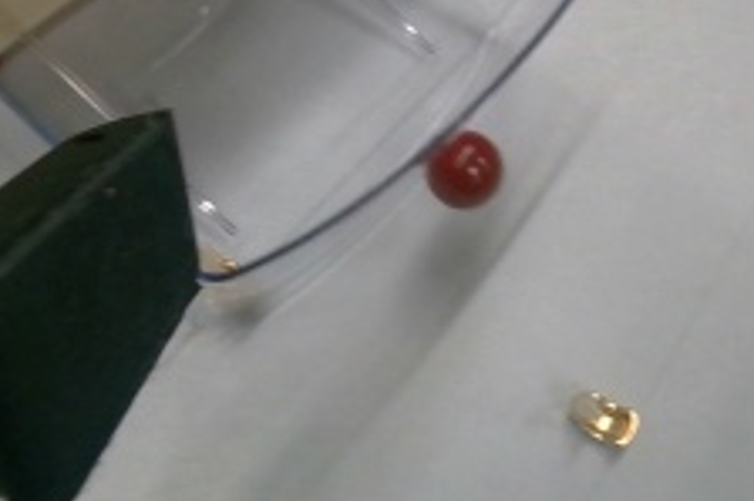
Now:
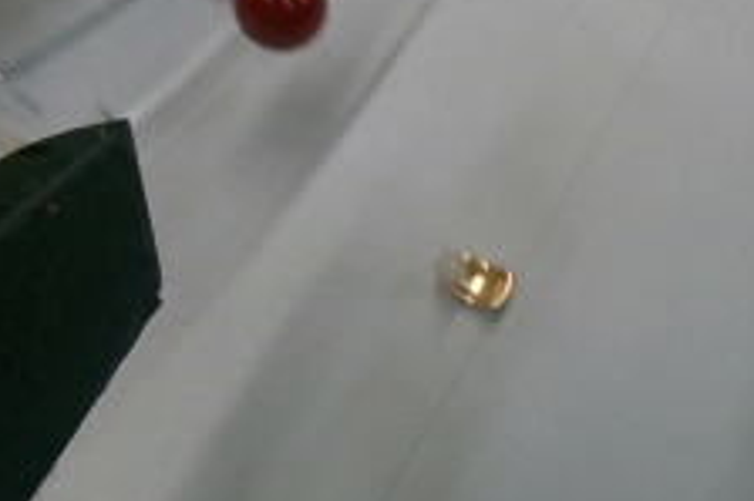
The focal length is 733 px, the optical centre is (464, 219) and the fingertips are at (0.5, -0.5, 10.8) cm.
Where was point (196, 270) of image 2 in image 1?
[361, 390]
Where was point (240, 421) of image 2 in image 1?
out of view
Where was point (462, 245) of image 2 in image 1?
[591, 385]
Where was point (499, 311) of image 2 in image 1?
[624, 448]
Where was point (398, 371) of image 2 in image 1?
[532, 497]
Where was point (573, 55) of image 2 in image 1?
[685, 217]
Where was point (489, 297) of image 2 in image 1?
[615, 435]
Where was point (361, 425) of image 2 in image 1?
out of view
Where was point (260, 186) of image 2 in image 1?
[417, 317]
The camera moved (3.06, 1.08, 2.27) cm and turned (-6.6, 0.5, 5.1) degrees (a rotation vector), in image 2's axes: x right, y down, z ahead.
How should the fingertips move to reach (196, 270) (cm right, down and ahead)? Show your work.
Match in image 1: (361, 390)
Lens distortion: small
With the camera's turn undone = (361, 390) rotated by (6.6, -0.5, -5.1) degrees = (368, 312)
Parallax in x = 368 − 196 = 172 px
Pixels from centre = 368 − 464 = -96 px
Depth = (focal length × move right − pixels from centre × move ahead) ÷ parallax = (733 × 3.06 − (-96) × 2.27) ÷ 172 = (2242.98 − (-217.92)) ÷ 172 = 2460.9 ÷ 172 = 14.3 cm
Right of the camera = (x − centre x) × depth ÷ focal length = (196 − 464) × 14.3 ÷ 733 = -5.2 cm
Down from the camera = (y − centre y) × depth ÷ focal length = (270 − 219) × 14.3 ÷ 733 = 1.0 cm
From the fingertips = (right, down, depth) − fingertips = (-5.2, 1.0, 14.3) − (0.5, -0.5, 10.8) = (-5.7, 1.5, 3.5) cm
Between the fingers? no
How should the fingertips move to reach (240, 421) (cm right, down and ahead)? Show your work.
Match in image 1: out of view, so can't triangulate
Depth ≈ 13.5 cm
Right of the camera = (x − centre x) × depth ÷ focal length = (240 − 464) × 13.5 ÷ 733 = -4.1 cm
Down from the camera = (y − centre y) × depth ÷ focal length = (421 − 219) × 13.5 ÷ 733 = 3.7 cm
From the fingertips = (right, down, depth) − fingertips = (-4.1, 3.7, 13.5) − (0.5, -0.5, 10.8) = (-4.6, 4.2, 2.7) cm
Between the fingers? no
